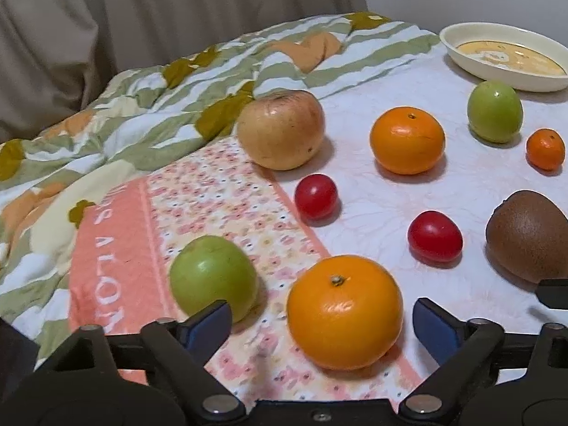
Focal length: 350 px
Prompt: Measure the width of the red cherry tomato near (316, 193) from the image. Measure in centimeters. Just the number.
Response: 3.0

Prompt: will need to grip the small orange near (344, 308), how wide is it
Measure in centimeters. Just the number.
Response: 5.4

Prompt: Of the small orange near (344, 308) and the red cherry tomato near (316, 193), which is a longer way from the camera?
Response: red cherry tomato

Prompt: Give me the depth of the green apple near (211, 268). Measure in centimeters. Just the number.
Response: 17.7

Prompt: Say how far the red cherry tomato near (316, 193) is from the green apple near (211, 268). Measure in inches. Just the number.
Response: 3.5

